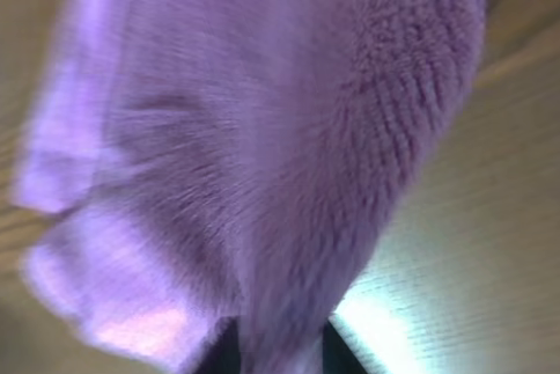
**Question:** how far is the cloth near (240, 119) away from the gripper tips
(A) 8.1 centimeters (B) 5.1 centimeters (C) 3.2 centimeters (D) 13.1 centimeters
**Answer:** D

